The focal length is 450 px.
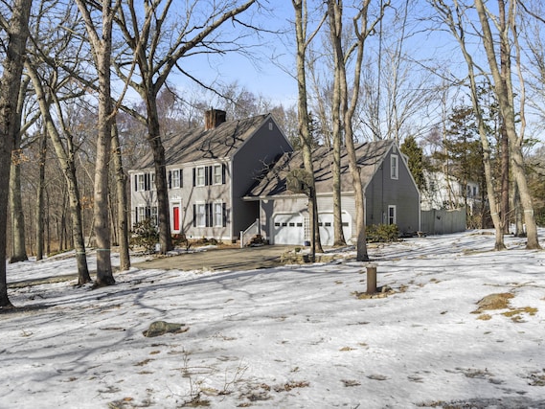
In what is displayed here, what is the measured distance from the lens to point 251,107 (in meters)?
42.5

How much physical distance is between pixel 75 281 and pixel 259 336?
34.9 feet

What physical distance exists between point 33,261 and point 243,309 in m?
20.2

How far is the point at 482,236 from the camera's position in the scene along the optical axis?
23.9 metres

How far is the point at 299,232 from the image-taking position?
24543 mm

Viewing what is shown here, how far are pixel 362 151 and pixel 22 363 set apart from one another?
23046 millimetres

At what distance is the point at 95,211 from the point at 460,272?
9.04m

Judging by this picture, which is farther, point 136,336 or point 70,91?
point 70,91

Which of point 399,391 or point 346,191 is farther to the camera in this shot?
point 346,191

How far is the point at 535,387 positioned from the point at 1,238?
9474mm

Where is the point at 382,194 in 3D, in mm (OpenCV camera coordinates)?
(6123, -532, 24937)

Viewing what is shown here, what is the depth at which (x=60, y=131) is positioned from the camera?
3547cm

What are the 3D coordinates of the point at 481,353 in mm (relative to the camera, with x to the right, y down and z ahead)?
(2026, 1450, 4359)

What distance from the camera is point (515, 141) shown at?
12.5 meters

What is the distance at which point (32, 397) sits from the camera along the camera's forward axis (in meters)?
3.83

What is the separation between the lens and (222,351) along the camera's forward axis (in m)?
4.87

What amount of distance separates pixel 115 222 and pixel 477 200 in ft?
117

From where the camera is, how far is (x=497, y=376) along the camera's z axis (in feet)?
12.5

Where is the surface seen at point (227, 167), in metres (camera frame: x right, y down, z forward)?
(-2.70, -2.24, 26.86)

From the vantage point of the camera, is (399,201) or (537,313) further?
(399,201)

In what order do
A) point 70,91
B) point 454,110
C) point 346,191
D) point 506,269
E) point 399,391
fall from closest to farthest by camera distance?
point 399,391 < point 506,269 < point 70,91 < point 346,191 < point 454,110

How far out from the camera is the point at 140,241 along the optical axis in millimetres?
22295

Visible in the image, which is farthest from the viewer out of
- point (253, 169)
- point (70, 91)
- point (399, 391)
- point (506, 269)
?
point (253, 169)
